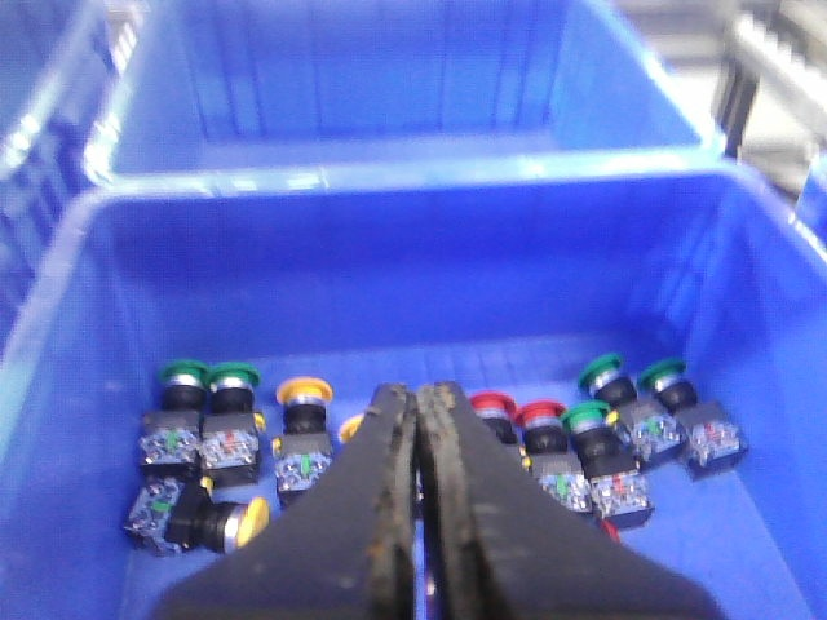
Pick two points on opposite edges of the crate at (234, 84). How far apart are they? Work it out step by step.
True span ≈ 43.0 cm
Edges: (113, 93), (667, 75)
Apparent span = sqrt((667 - 113)^2 + (93 - 75)^2) = 554 px
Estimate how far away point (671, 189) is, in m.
0.425
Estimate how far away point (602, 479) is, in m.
0.401
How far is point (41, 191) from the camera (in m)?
0.432
